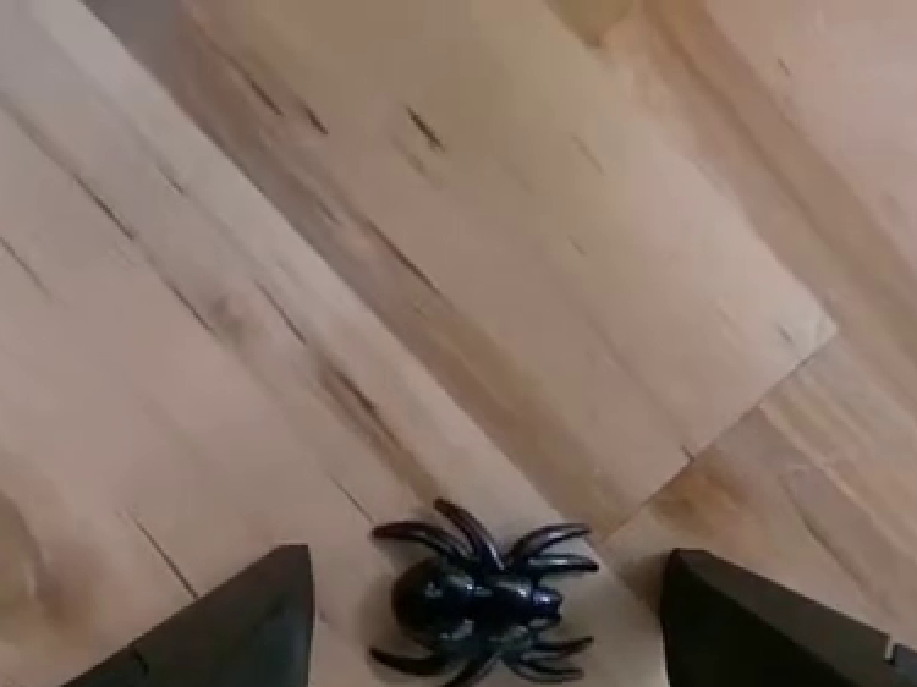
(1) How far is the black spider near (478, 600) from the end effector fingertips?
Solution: 9 millimetres
